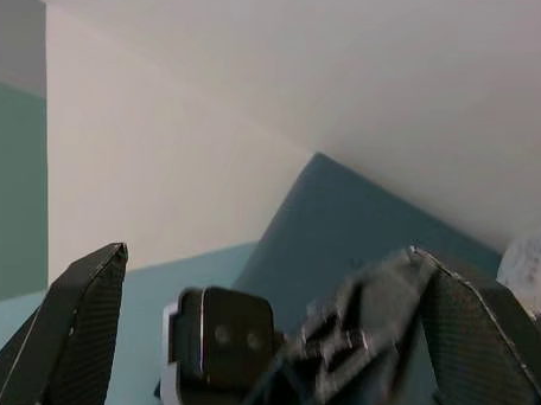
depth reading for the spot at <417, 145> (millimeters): 888
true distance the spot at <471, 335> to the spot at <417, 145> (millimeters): 844
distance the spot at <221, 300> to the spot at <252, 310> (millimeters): 14
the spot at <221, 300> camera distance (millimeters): 203
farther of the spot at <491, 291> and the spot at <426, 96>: spot at <426, 96>
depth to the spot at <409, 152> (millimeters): 904
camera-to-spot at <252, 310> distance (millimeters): 205
